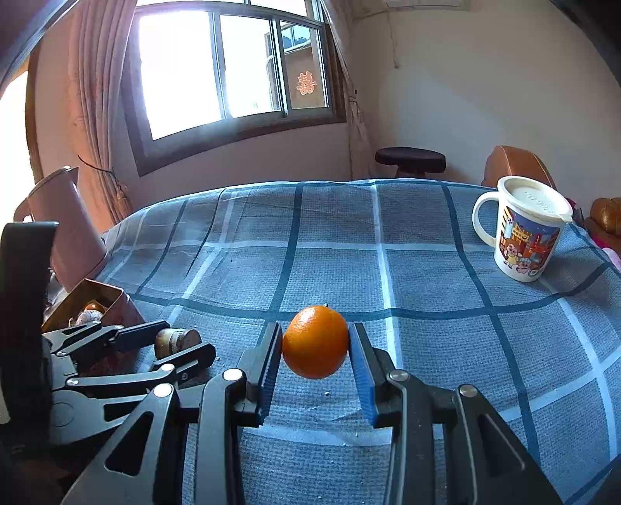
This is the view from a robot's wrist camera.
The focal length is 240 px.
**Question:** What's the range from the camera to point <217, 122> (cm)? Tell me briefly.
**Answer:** Point <217, 122> has a depth from the camera of 113.3 cm.

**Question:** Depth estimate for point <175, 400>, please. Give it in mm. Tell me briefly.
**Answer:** From the viewpoint of this photo, point <175, 400> is 63 mm away.

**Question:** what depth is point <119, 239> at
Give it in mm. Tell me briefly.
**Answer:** The camera is separated from point <119, 239> by 377 mm.

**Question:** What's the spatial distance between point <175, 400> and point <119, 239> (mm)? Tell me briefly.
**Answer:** A straight line from point <175, 400> to point <119, 239> would be 489 mm long.

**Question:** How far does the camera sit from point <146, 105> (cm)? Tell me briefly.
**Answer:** The camera is separated from point <146, 105> by 78.8 cm.

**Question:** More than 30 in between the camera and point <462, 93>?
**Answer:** Yes.

